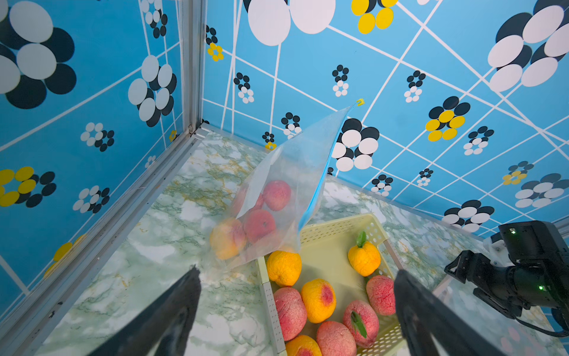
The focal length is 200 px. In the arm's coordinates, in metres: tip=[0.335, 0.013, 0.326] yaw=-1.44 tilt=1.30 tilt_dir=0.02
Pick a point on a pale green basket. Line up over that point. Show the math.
Pale green basket: at (327, 239)
Spot straight below the gripper: below the picture
Offset right in the picture ≈ 0.202 m
Offset up in the picture ≈ 0.204 m
Picture right, in the arm's axes = (cos(yaw), sin(yaw)) = (cos(-1.44), sin(-1.44)) = (0.130, -0.991)
Picture up, in the arm's axes = (-sin(yaw), cos(yaw)) = (0.991, 0.130)
Move = offset right × picture right + offset up × picture up = 0.202 × (0.130, -0.991) + 0.204 × (0.991, 0.130) = (0.228, -0.174) m
Target = tip + move = (0.335, 0.013) + (0.228, -0.174) = (0.563, -0.161) m
Distance to move = √(0.228² + (-0.174)²) = 0.287 m
Lined up already (within 0.02 m)? 0.287 ≥ 0.02, so no
